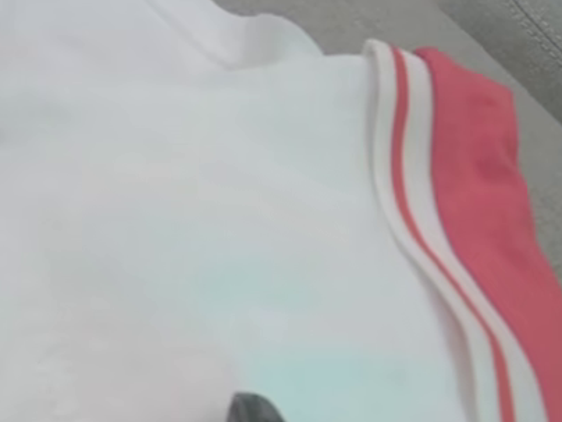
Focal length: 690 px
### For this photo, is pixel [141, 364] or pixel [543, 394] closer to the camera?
pixel [141, 364]

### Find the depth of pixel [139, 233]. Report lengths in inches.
4.9 inches

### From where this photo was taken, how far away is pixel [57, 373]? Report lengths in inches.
3.9 inches

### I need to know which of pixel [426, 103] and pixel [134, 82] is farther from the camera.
pixel [426, 103]

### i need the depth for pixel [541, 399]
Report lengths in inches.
5.6 inches

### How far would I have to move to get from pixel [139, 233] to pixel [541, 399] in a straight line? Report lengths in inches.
3.2 inches

